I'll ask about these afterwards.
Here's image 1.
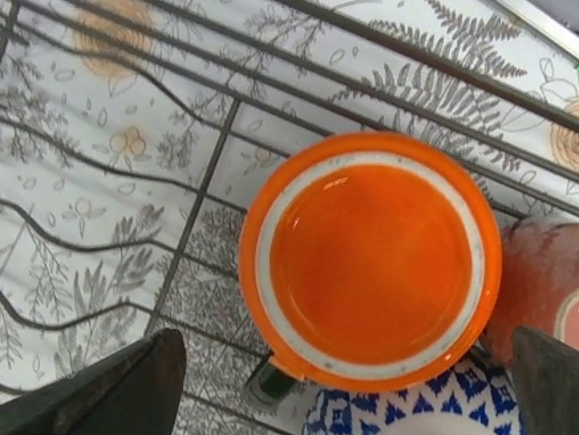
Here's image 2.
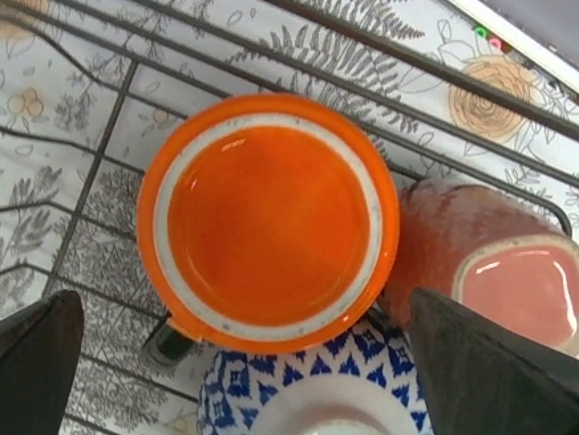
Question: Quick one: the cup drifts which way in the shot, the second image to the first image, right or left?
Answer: right

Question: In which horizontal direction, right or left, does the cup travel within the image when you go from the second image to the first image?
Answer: right

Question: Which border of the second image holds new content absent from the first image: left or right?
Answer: right

